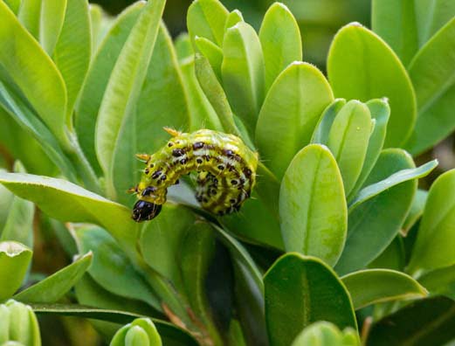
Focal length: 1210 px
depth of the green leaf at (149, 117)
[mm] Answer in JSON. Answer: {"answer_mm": 179}
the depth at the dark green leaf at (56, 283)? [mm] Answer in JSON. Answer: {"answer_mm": 162}
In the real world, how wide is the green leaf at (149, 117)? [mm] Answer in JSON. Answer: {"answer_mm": 12}
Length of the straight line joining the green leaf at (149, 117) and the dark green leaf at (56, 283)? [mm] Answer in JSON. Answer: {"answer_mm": 31}
